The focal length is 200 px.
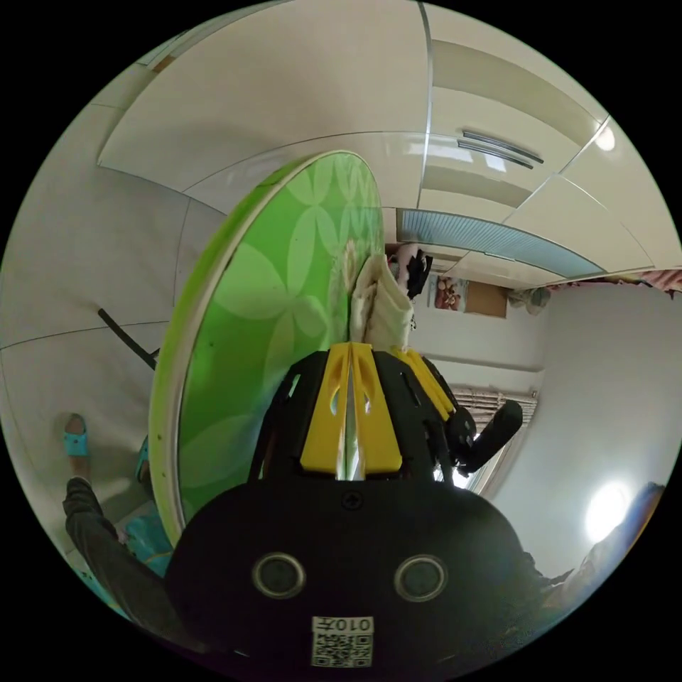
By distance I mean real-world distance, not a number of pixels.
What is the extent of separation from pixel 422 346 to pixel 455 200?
2.18m

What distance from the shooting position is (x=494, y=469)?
2.56m

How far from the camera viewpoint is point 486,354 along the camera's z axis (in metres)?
2.43

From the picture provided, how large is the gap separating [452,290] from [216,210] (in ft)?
9.09

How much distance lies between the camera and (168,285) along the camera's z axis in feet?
2.44

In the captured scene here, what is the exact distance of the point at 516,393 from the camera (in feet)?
7.40

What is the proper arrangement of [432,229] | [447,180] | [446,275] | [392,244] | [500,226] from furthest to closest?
[446,275] → [392,244] → [432,229] → [500,226] → [447,180]

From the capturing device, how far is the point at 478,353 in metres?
2.46

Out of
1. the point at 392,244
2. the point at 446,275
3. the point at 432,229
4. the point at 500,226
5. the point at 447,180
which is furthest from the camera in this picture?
the point at 446,275

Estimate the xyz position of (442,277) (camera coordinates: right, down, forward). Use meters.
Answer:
(1.379, -0.975, 2.472)

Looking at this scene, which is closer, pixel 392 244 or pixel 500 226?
pixel 500 226

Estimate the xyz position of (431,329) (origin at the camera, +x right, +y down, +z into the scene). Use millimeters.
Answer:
(1227, -258, 2621)

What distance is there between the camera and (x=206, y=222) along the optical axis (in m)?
0.85

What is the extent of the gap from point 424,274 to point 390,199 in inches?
29.83

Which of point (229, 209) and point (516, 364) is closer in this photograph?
point (229, 209)

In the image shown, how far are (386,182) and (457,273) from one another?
1712mm

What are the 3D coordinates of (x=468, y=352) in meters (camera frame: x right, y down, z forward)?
(1.767, 0.070, 2.502)

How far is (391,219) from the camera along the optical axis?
99.1 cm

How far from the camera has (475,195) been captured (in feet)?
1.92

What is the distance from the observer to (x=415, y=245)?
53.00 inches

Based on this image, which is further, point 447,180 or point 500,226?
point 500,226

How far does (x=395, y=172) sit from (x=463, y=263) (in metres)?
1.33

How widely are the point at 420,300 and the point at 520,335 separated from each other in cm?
166.6
